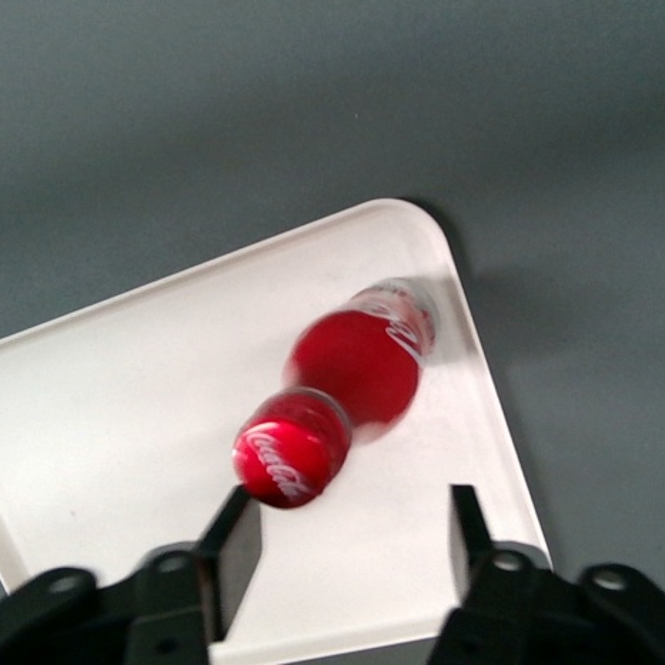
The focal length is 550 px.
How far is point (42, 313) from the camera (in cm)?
34.2
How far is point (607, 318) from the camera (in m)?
0.293
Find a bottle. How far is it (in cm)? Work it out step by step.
Location: (354, 364)
Edges: (294, 345), (376, 433)
Size in the image = √((376 - 294)² + (433 - 345)²) = 120 px
Actual size ≈ 4.4 cm
Depth = focal length · actual size / size in the image = 550 · 4.4 / 120 = 20.2 cm
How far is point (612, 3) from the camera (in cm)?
26.1
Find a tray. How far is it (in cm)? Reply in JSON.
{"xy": [82, 433], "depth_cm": 35.7}
